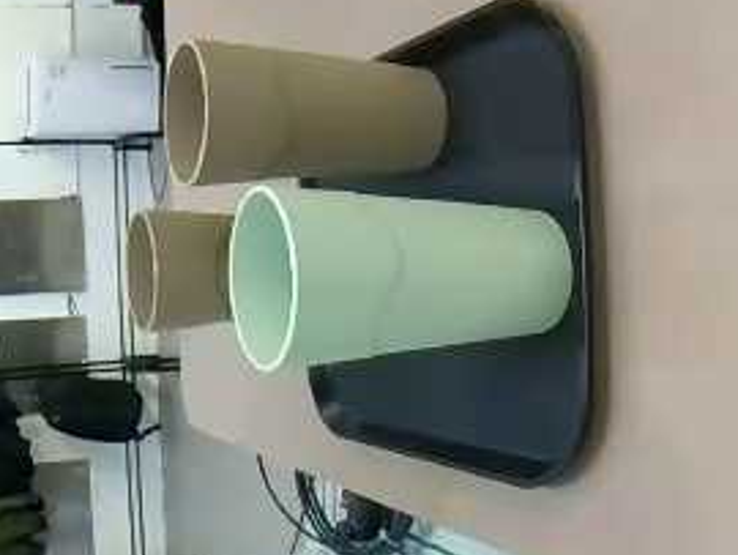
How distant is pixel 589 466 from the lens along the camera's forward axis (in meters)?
0.498

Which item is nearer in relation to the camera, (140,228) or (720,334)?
(720,334)

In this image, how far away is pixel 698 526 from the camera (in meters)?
0.427

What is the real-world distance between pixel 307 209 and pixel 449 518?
265 mm

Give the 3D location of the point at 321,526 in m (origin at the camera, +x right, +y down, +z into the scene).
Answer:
(-0.048, 0.262, 1.028)

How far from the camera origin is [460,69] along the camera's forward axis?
596mm

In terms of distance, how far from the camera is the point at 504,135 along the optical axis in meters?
0.557

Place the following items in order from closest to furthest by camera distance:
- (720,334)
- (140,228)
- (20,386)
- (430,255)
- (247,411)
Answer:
1. (720,334)
2. (430,255)
3. (140,228)
4. (247,411)
5. (20,386)

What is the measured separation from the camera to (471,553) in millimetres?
866

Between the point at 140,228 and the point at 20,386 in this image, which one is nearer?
the point at 140,228

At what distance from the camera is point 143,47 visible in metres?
4.473

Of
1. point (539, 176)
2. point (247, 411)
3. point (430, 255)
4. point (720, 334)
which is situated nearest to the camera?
point (720, 334)

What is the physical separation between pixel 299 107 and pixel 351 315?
0.162m

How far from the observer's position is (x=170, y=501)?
4.340 m

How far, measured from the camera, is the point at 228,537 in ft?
12.062

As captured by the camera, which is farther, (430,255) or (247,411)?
(247,411)

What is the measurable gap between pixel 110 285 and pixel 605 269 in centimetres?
408.3

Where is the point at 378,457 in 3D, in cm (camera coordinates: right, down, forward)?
(0.8, 12.9, 70.6)

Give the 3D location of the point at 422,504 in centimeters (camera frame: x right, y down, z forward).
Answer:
(3.7, 14.9, 64.9)

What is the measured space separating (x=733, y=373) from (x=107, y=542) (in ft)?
13.989

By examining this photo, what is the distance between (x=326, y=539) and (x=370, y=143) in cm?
54.2

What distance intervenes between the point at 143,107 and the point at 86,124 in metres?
0.267

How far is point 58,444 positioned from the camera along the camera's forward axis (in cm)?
420.6
